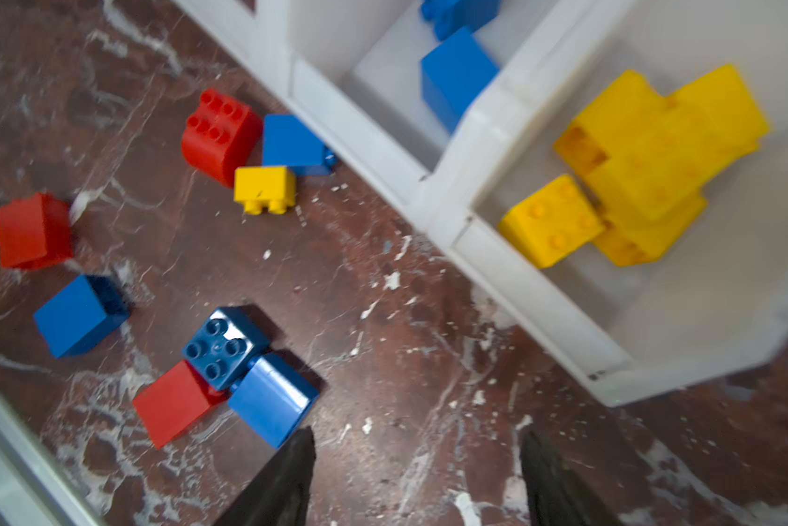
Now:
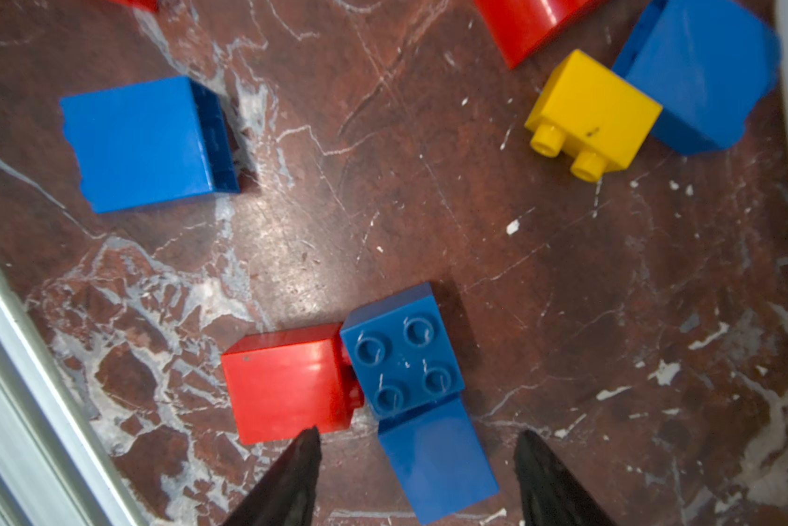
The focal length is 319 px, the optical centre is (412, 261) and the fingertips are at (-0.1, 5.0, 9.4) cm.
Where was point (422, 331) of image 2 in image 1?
[214, 325]
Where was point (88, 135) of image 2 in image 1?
[47, 323]
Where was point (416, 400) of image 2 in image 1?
[231, 366]
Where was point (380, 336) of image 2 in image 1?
[197, 340]
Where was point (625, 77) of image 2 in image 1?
[263, 165]
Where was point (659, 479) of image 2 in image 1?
[432, 348]
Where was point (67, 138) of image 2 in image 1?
[39, 332]
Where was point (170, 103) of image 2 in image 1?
[79, 288]
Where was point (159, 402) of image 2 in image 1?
[120, 462]
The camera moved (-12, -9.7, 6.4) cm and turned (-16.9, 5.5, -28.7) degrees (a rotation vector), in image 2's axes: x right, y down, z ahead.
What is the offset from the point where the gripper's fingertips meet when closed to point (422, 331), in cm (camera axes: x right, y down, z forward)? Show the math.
In image 1: (214, 325)
Lens distortion: small
Corrected for the turn = (214, 325) rotated by (16.9, -5.5, 28.7) degrees = (180, 113)
Disparity in x = 180 − 422 = -242 px
Pixels from centre = 180 − 412 = -232 px
Depth = (focal length × move right − pixels from centre × move ahead) ÷ disparity = (319 × (-12) − (-232) × 6.4) ÷ (-242) = (-3828 − (-1484.8)) ÷ (-242) = -2343.2 ÷ (-242) = 9.7 cm
Right of the camera = (x − centre x) × depth ÷ focal length = (422 − 412) × 9.7 ÷ 319 = 0.3 cm
Down from the camera = (y − centre y) × depth ÷ focal length = (331 − 261) × 9.7 ÷ 319 = 2.1 cm
Offset = (right, down, depth) − fingertips = (0.3, 2.1, 9.7) − (-0.1, 5.0, 9.4) = (0.4, -2.9, 0.3) cm
Would closing now pinch that exact spot? no
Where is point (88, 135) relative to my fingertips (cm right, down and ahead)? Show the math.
In image 1: (47, 323)
Lens distortion: small, but non-square pixels can throw off triangulation
Estimated depth ≈ 9.3 cm
Right of the camera ≈ -9.5 cm
Down from the camera ≈ -3.5 cm
Offset = (right, down, depth) − fingertips = (-9.5, -3.5, 9.3) − (-0.1, 5.0, 9.4) = (-9.4, -8.5, -0.1) cm
Would closing now pinch that exact spot? no
